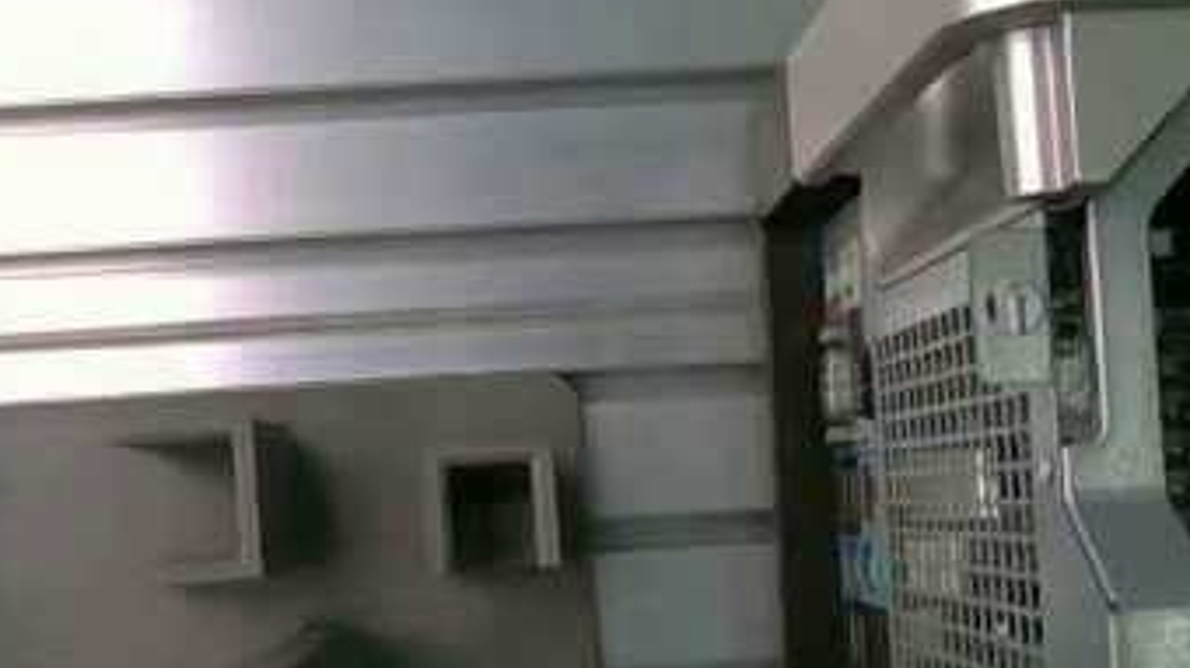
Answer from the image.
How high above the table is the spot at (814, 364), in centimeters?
It's 1.8 centimetres up.
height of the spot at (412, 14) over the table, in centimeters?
Its height is 0.0 centimetres.
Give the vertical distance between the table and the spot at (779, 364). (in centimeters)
It's 1.6 centimetres up.
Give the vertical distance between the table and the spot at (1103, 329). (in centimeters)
Its height is 15.2 centimetres.
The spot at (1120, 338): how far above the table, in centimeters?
Its height is 15.2 centimetres.
